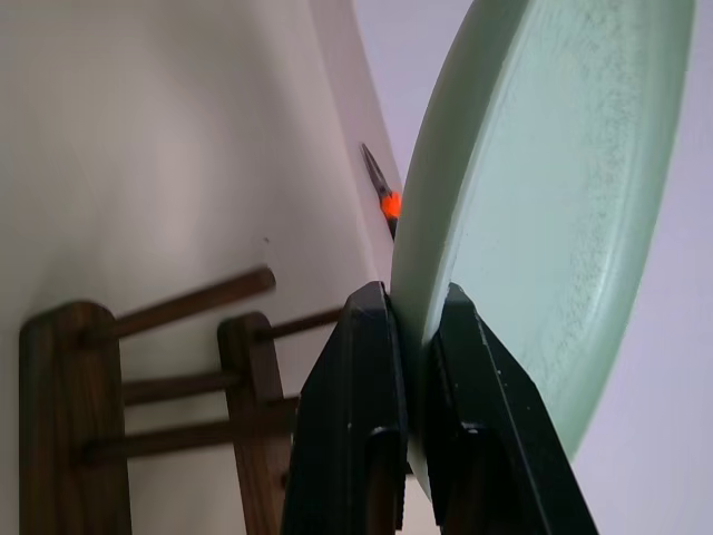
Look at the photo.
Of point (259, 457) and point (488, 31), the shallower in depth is point (488, 31).
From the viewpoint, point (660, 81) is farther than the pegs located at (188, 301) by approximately 0.044 meters.
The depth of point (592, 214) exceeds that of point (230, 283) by 0.057 meters.
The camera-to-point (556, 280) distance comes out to 0.176 meters.
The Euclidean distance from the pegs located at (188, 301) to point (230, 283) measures 0.014 meters.
